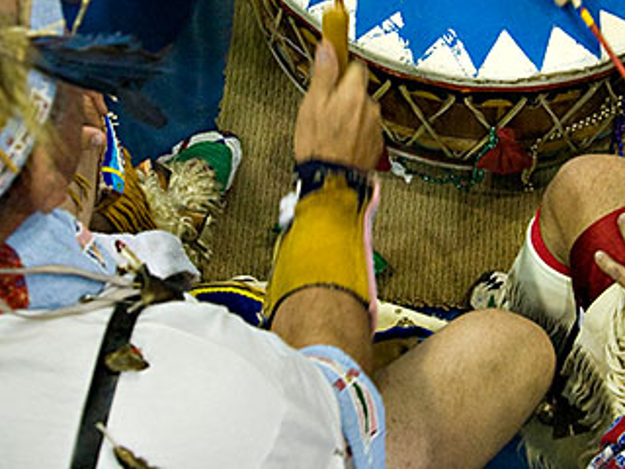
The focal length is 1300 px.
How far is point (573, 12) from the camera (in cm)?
160.8
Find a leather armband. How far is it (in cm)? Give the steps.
Position in the image: (321, 245)
Edge pixels: (272, 313), (348, 184)
Apparent span = sqrt((348 - 272)^2 + (313 - 184)^2) = 150 px
Physical span ≈ 15.0 cm
Distance = focal length * physical span / apparent span = 1300 * 15.0 / 150 = 130.0 cm
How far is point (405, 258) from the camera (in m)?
1.955
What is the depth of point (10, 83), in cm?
96.7
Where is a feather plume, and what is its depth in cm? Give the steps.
Position in the image: (104, 69)
Edge pixels: (36, 38), (166, 118)
Apparent span = sqrt((166 - 36)^2 + (118 - 38)^2) = 153 px
Physical span ≈ 12.0 cm
Distance = focal length * physical span / apparent span = 1300 * 12.0 / 153 = 102.0 cm
